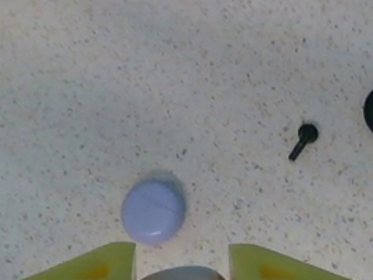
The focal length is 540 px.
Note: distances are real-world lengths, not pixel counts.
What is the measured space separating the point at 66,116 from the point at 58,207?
85mm

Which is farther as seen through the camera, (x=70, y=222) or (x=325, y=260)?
(x=70, y=222)

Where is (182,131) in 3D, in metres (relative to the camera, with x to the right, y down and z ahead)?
(-0.004, -0.008, 0.466)

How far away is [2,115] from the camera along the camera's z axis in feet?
1.719

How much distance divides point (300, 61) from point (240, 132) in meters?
0.081

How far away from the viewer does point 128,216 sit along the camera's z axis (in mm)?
428

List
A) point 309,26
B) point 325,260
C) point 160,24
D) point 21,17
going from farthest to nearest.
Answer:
point 21,17 → point 160,24 → point 309,26 → point 325,260

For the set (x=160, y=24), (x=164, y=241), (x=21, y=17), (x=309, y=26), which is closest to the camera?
(x=164, y=241)

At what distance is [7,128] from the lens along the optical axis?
0.516m

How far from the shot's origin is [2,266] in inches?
18.15

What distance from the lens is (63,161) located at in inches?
19.10

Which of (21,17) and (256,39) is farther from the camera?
(21,17)

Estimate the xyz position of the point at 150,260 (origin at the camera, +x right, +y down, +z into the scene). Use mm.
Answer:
(-28, 91, 431)

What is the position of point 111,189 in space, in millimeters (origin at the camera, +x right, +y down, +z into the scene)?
(-63, 40, 463)

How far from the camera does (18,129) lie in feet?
1.680

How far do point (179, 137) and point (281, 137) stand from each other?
3.34 inches

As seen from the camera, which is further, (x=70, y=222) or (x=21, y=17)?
(x=21, y=17)

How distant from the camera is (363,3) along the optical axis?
0.468 meters

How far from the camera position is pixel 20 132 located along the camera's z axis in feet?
1.673

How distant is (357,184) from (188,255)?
137mm

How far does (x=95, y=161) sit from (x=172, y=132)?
0.238ft

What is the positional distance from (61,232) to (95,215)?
0.031 metres

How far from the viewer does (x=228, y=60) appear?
1.580 ft
